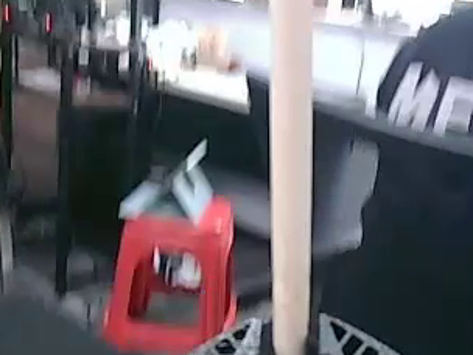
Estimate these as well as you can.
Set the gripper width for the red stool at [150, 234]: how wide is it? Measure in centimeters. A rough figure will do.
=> 21
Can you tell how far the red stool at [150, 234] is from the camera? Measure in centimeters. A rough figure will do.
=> 132
